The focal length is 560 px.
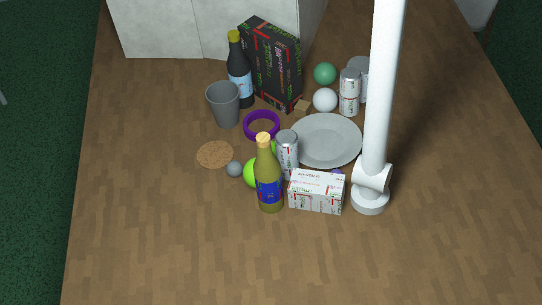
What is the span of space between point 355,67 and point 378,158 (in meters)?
0.369

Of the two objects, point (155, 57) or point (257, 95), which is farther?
point (155, 57)

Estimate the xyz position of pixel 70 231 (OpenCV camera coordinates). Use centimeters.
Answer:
(-46.6, 18.3, 129.6)

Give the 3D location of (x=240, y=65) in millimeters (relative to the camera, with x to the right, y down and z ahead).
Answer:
(-77, -220, 1406)

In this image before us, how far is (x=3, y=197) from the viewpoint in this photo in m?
2.432

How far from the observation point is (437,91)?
150.4 cm

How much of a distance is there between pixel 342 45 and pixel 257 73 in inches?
13.02

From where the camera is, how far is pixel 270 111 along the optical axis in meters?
1.470

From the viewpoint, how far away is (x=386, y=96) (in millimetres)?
1012

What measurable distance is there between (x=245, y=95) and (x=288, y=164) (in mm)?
281

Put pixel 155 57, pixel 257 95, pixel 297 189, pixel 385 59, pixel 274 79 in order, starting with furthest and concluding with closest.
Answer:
1. pixel 155 57
2. pixel 257 95
3. pixel 274 79
4. pixel 297 189
5. pixel 385 59

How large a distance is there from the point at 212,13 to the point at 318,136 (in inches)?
17.94

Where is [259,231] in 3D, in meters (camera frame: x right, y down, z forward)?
(-0.027, 0.178, 1.258)

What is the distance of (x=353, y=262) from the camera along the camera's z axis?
1.189m

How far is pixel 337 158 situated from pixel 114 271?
583mm

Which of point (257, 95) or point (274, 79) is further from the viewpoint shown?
point (257, 95)

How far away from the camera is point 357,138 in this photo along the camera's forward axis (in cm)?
139.3

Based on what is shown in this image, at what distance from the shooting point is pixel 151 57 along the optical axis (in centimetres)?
168.3

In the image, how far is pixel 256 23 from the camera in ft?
4.603

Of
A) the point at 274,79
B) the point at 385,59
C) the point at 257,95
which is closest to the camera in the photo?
the point at 385,59

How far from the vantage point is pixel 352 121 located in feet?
4.673

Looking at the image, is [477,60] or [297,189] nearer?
[297,189]

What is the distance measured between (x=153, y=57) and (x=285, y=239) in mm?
759
